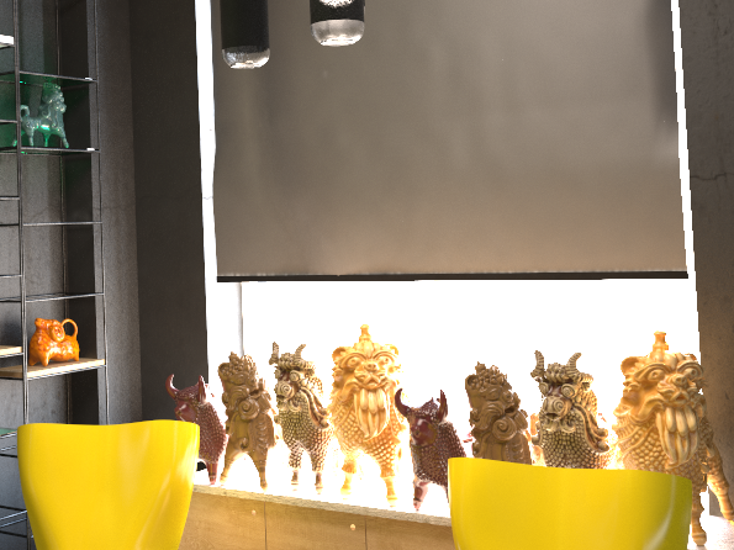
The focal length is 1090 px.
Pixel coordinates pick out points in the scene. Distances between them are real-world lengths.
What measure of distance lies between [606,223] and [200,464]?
2297 millimetres

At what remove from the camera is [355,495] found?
13.8ft

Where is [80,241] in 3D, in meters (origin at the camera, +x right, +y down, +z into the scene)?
(-1.38, -0.16, 5.21)

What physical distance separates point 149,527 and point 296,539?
0.69m

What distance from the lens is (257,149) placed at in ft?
16.4

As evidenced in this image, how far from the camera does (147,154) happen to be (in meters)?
5.35

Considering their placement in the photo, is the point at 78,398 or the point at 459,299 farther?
the point at 78,398

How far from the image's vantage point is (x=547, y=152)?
4.28 metres

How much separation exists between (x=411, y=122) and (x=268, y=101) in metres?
0.75

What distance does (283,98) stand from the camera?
489cm

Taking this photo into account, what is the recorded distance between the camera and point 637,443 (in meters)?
3.47

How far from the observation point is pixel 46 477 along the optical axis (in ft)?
12.5

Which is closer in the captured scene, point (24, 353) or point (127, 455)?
point (127, 455)

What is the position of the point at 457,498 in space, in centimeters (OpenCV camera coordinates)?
(24, 61, 308)

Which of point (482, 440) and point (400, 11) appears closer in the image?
point (482, 440)

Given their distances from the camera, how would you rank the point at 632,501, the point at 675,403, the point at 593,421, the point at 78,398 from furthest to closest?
the point at 78,398, the point at 593,421, the point at 675,403, the point at 632,501

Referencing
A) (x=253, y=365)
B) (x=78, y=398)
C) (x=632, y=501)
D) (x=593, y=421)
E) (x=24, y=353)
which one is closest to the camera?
(x=632, y=501)

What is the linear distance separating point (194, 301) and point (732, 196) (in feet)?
8.45

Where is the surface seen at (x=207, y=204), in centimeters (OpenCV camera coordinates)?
(-77, -34, 522)

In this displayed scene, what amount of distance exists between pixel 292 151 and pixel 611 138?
4.74 feet

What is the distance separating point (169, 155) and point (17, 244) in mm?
841

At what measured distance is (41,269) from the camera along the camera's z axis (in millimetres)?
5119

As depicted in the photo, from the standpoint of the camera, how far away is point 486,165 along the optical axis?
14.5ft
